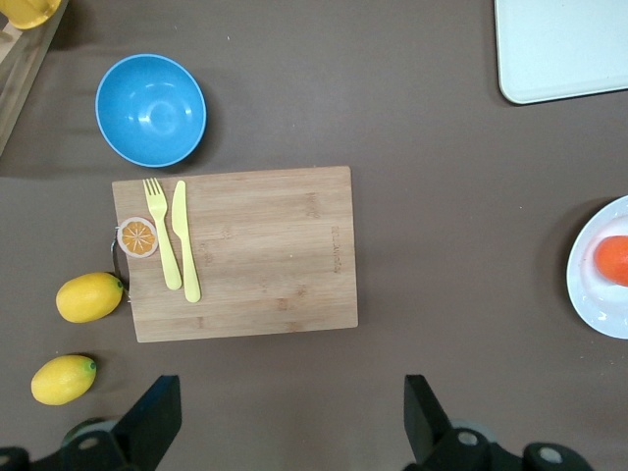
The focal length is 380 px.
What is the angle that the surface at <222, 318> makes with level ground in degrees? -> around 0 degrees
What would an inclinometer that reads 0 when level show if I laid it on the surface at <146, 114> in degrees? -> around 20 degrees
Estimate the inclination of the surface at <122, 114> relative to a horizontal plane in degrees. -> around 51 degrees
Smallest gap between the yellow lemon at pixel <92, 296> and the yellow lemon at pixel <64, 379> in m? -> around 0.062m
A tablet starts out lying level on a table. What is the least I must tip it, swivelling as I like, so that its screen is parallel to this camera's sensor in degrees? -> around 9 degrees
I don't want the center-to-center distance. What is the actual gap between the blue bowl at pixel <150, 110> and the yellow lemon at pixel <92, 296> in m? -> around 0.158m
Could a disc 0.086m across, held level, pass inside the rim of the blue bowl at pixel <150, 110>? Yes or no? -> yes
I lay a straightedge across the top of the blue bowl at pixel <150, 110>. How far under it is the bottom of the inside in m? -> around 0.044m
